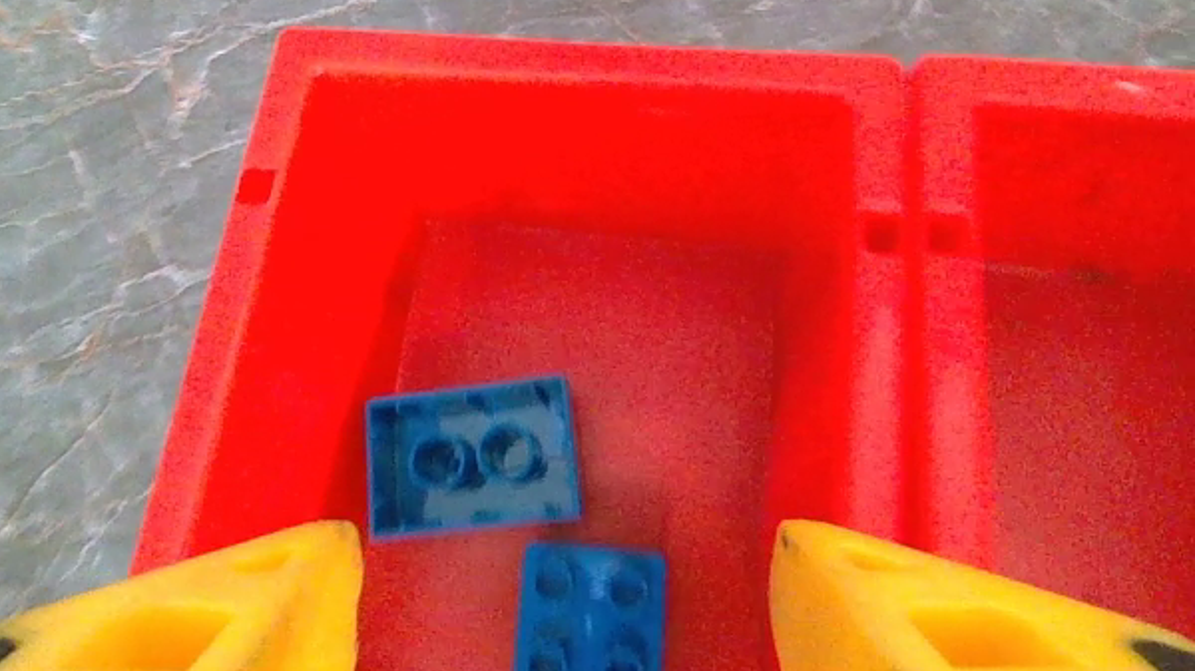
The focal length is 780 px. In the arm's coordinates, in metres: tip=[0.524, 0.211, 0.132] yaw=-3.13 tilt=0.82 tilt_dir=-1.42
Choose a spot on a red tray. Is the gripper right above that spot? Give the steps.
Red tray: at (1056, 401)
Where the gripper would land: (623, 555)
Gap right in the picture ≈ 0.105 m
Gap up in the picture ≈ 0.035 m
Picture right, in the arm's axes = (cos(yaw), sin(yaw)) = (cos(-3.13), sin(-3.13)) = (-1.000, -0.012)
Picture up, in the arm's axes = (-sin(yaw), cos(yaw)) = (0.012, -1.000)
Move = gap right × picture right + gap up × picture up = 0.105 × (-1.000, -0.012) + 0.035 × (0.012, -1.000) = (-0.105, -0.036) m
Target = tip + move = (0.524, 0.211) + (-0.105, -0.036) = (0.419, 0.175) m
Distance to move = √((-0.105)² + (-0.036)²) = 0.111 m
Lined up (within 0.02 m)? 0.111 ≥ 0.02, so no
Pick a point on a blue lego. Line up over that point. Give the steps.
Blue lego: at (471, 456)
Where the gripper would land: (623, 555)
Gap right in the picture ≈ -0.034 m
Gap up in the picture ≈ 0.021 m
Picture right, in the arm's axes = (cos(yaw), sin(yaw)) = (cos(-3.13), sin(-3.13)) = (-1.000, -0.012)
Picture up, in the arm's axes = (-sin(yaw), cos(yaw)) = (0.012, -1.000)
Move = gap right × picture right + gap up × picture up = -0.034 × (-1.000, -0.012) + 0.021 × (0.012, -1.000) = (0.034, -0.021) m
Target = tip + move = (0.524, 0.211) + (0.034, -0.021) = (0.558, 0.190) m
Distance to move = √(0.034² + (-0.021)²) = 0.040 m
Lined up before moving (within 0.02 m)? 0.040 ≥ 0.02, so no
